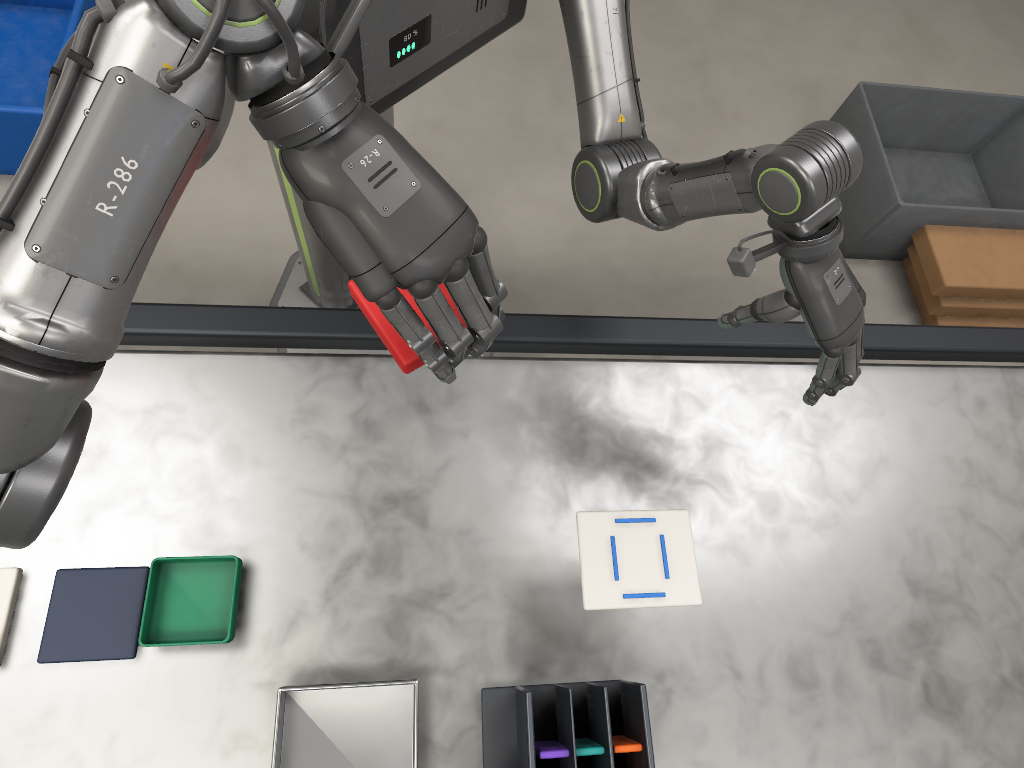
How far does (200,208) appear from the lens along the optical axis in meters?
1.94

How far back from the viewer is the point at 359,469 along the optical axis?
2.825 feet

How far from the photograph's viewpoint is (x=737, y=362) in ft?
3.32

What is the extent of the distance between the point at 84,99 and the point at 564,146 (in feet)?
6.89

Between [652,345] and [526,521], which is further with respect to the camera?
[652,345]

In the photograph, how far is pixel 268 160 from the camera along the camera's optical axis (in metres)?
2.04

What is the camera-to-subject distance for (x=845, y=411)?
3.302 feet

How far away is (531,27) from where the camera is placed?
8.033 feet

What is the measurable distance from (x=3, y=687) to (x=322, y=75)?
78.6 cm

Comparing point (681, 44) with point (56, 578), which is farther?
point (681, 44)

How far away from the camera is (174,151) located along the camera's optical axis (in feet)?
1.07

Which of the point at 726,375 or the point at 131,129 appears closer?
the point at 131,129

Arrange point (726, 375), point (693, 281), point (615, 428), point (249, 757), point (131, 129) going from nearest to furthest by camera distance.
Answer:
point (131, 129), point (249, 757), point (615, 428), point (726, 375), point (693, 281)

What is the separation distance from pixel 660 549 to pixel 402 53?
65.9 centimetres

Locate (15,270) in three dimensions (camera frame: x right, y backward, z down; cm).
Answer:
(-25.0, -31.8, -5.7)

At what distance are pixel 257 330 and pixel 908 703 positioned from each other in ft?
3.34

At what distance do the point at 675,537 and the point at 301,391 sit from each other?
0.54 m

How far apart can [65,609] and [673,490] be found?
787 millimetres

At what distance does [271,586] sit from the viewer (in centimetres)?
79.0

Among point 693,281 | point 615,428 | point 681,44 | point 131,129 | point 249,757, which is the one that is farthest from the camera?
point 681,44

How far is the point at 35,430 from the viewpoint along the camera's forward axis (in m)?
0.35

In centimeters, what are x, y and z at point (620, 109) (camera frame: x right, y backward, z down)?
(14.4, -83.9, -36.5)

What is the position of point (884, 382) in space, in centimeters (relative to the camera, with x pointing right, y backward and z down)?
(61.3, -103.8, -0.2)
